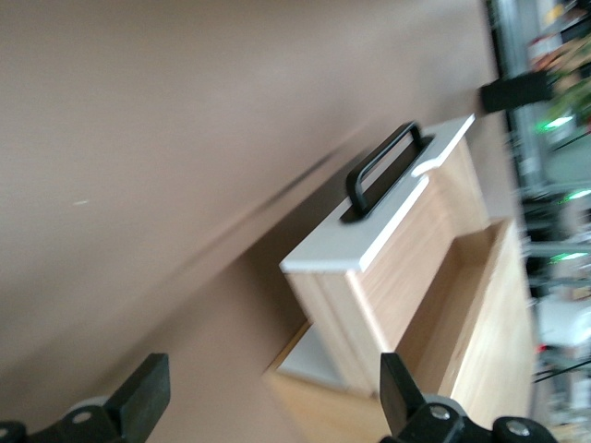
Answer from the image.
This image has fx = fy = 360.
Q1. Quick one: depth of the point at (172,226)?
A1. 35.2cm

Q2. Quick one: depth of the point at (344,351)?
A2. 32.6cm

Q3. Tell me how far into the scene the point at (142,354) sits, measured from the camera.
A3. 32.3cm

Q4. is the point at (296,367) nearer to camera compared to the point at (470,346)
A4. no

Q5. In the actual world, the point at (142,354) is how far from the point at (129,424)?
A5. 23.0cm

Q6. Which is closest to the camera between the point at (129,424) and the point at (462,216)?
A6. the point at (129,424)

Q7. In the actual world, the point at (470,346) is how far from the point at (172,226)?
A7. 31.6cm

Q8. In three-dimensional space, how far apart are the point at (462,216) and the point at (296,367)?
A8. 33.2cm

